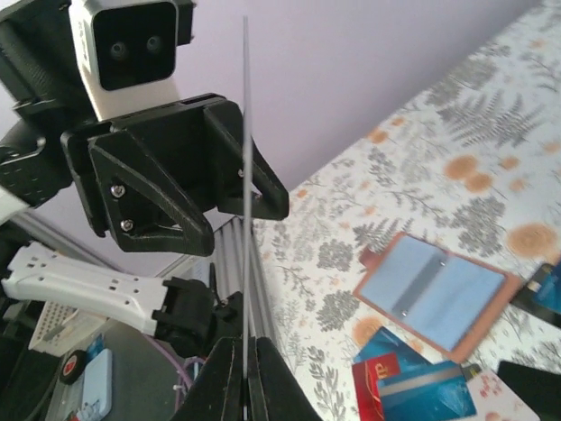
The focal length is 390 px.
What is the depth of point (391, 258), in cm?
48.1
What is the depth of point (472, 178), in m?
0.487
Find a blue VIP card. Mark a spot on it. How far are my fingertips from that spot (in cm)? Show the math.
Where the fingertips would meet: pixel (250, 357), depth ~ 9.5 cm
Blue VIP card: pixel (425, 397), depth ~ 37.3 cm
Ahead = object depth - fingertip depth = 37.3 - 9.5 = 27.8 cm
Right of the fingertips ~ 17.6 cm
Down from the fingertips ~ 13.8 cm
Straight-line distance = sqrt(ahead**2 + right**2 + down**2) = sqrt(27.8**2 + 17.6**2 + 13.8**2) = 35.7 cm
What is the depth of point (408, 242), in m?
0.479
